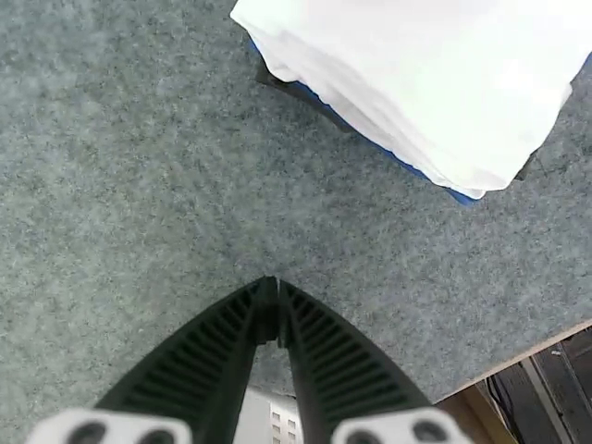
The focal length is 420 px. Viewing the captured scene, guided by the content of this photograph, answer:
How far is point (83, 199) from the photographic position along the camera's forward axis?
23.5cm

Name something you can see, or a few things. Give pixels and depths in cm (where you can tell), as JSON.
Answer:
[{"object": "folded white shirt", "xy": [417, 83], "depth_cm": 16.3}, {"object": "blue shirt", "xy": [369, 141]}]

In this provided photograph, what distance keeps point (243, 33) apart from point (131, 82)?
2.53 inches

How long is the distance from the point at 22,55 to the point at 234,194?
12.9 cm

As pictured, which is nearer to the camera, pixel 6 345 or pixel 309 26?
pixel 309 26

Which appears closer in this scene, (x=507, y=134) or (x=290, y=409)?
(x=507, y=134)

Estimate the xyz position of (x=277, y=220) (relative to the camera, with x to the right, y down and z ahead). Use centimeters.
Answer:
(-1.6, -0.1, 24.1)

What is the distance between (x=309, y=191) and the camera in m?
0.237

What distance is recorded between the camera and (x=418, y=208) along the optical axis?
0.243 meters

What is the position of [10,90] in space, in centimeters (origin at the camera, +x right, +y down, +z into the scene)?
(-15.5, -7.0, 21.9)

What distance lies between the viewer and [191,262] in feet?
0.800

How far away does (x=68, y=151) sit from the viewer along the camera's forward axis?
228mm

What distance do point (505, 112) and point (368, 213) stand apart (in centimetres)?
9.9

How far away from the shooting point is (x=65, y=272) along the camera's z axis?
0.800ft

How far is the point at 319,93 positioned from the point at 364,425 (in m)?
0.139

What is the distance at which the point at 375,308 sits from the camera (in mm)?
255

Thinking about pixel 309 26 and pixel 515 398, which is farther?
pixel 515 398

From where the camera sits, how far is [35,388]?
0.262 m
